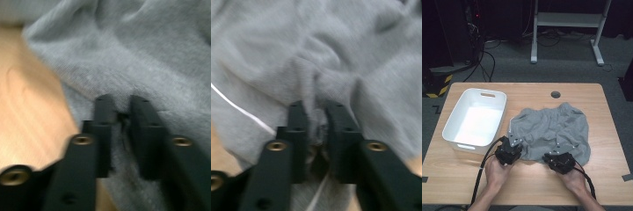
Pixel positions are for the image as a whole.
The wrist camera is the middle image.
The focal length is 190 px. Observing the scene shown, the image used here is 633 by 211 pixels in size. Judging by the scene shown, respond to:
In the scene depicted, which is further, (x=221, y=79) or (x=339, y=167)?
(x=221, y=79)

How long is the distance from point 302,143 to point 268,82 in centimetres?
7.7

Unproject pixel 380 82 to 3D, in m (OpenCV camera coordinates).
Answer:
(0.051, -0.019, 0.159)

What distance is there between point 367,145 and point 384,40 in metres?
0.137

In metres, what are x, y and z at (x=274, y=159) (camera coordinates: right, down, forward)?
(-0.015, 0.019, 0.065)

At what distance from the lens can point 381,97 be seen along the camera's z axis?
14.6 cm

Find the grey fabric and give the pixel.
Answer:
(330, 53)

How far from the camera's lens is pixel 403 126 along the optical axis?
0.134 metres

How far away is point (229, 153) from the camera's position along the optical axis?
0.131m

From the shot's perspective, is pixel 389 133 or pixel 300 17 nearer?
pixel 389 133

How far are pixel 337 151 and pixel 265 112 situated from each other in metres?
0.077

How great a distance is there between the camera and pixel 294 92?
0.465 ft

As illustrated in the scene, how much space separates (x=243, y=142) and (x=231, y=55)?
0.287ft

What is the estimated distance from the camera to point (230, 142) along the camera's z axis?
12.7 cm

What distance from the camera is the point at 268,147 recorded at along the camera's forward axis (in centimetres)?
7.0

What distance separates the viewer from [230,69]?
0.164 metres

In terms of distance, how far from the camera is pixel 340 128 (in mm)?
84

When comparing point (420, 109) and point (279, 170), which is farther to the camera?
point (420, 109)
